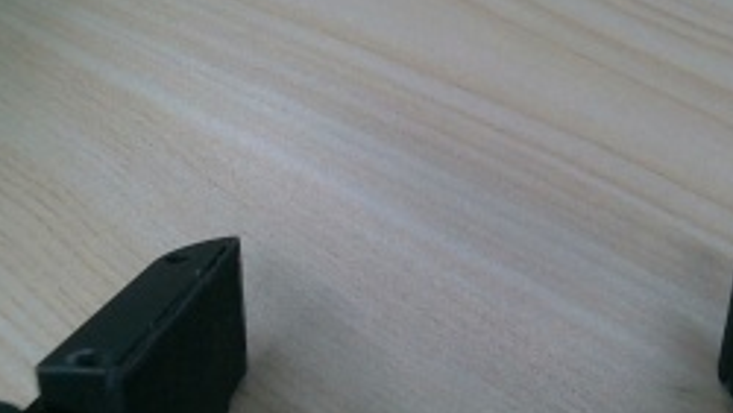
How far into the scene is the surface at (323, 382), counting from the camera? Answer in a sentence.
Answer: As far as I can tell, the surface at (323, 382) is 10.3 cm from the camera.
Tell me if the surface at (312, 224) is beyond 5.9 cm from the camera.
Answer: yep
If I drew a straight line from the surface at (417, 229) to the surface at (417, 294), how long would it be? Answer in a sentence.
Answer: distance from the surface at (417, 229) to the surface at (417, 294) is roughly 1.3 cm
Say the depth of the surface at (423, 311). Tell me briefly.
Answer: The depth at the surface at (423, 311) is 10.7 cm.
Tell me the distance from the viewpoint to the surface at (426, 370). Answer in a sentence.
Answer: Seen from the camera, the surface at (426, 370) lies at a depth of 10.2 cm.
